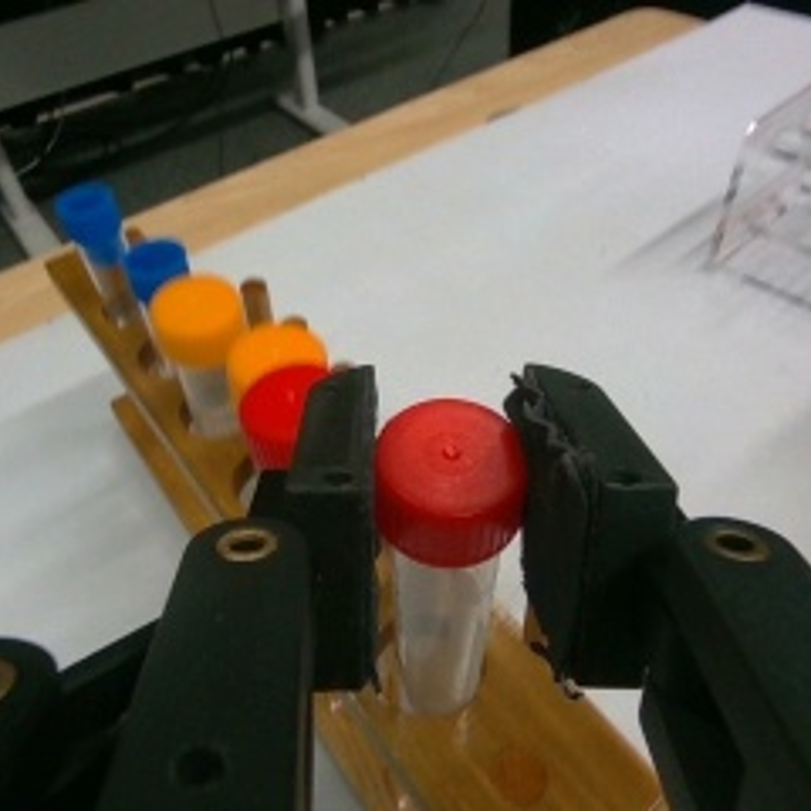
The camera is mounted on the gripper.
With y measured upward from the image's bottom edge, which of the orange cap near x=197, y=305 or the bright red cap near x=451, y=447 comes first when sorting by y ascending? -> the bright red cap
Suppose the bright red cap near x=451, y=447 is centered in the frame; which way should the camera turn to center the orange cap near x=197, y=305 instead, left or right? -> left
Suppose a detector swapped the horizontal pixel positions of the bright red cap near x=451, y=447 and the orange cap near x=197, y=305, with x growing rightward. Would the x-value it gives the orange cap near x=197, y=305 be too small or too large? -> too large
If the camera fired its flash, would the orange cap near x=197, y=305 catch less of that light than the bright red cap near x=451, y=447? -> yes
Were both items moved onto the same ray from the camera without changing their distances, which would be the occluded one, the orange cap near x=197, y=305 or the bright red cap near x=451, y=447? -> the orange cap
